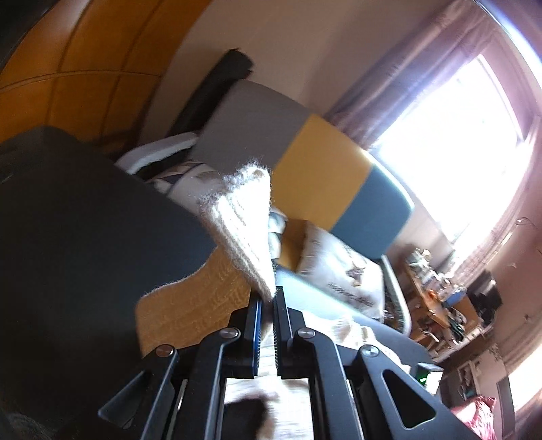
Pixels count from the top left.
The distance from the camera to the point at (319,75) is 85.5 centimetres.
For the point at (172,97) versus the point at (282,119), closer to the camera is the point at (282,119).
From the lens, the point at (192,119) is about 82.5 centimetres away.
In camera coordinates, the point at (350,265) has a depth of 84.9 centimetres.
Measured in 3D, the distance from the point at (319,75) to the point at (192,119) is 70.9 centimetres.
